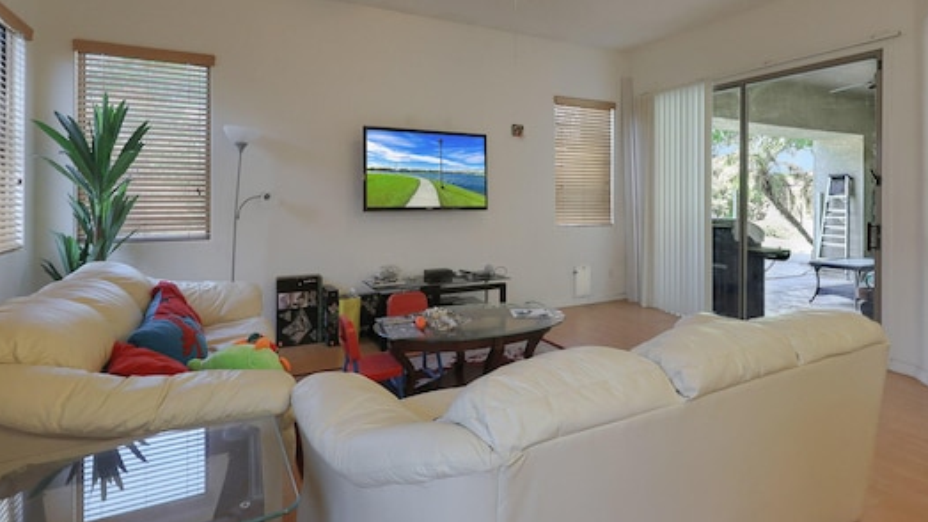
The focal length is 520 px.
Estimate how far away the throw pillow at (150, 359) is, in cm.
187.3
